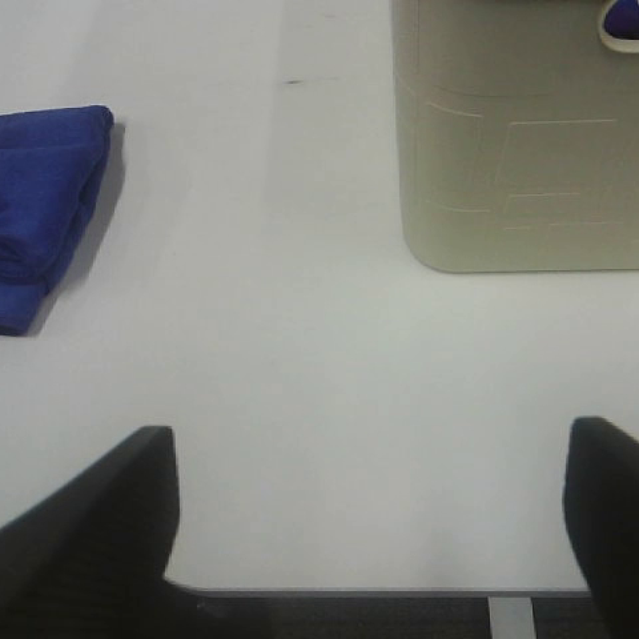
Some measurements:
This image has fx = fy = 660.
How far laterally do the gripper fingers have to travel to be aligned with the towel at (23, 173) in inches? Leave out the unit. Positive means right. -7.7
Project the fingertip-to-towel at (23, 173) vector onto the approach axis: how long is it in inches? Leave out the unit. 11.7
